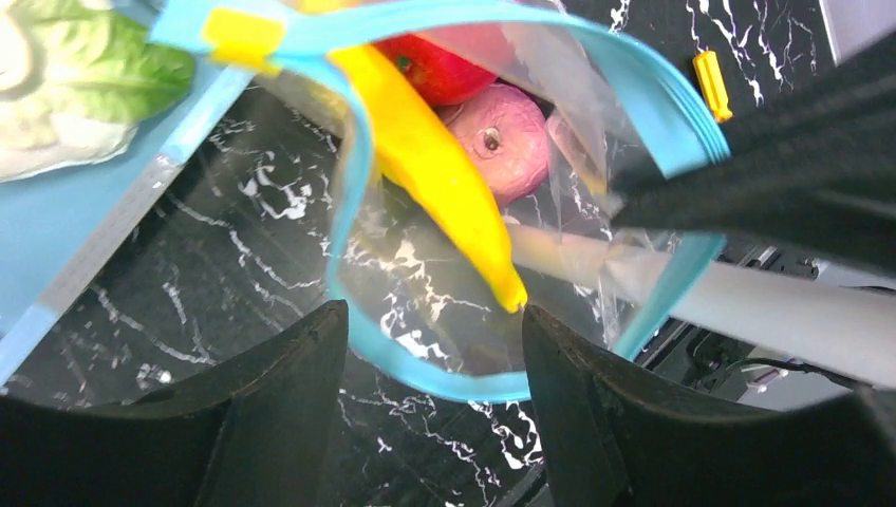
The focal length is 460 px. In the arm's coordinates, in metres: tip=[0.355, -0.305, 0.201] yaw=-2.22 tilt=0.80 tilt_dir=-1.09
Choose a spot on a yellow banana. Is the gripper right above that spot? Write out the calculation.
Yellow banana: at (444, 180)
Spot straight below the gripper: (331, 242)
Gap right in the image ≈ 0.039 m
Gap up in the image ≈ 0.042 m
Image right, in the arm's axes = (cos(yaw), sin(yaw)) = (cos(-2.22), sin(-2.22)) = (-0.605, -0.797)
Image up, in the arm's axes = (-sin(yaw), cos(yaw)) = (0.797, -0.605)
Move = gap right * image right + gap up * image up = 0.039 * (-0.605, -0.797) + 0.042 * (0.797, -0.605) = (0.010, -0.056) m
New position = tip + move = (0.355, -0.305) + (0.010, -0.056) = (0.365, -0.361) m
Distance to move = sqrt(0.010^2 + (-0.056)^2) = 0.057 m
Lined up (within 0.02 m)? 0.057 >= 0.02, so no
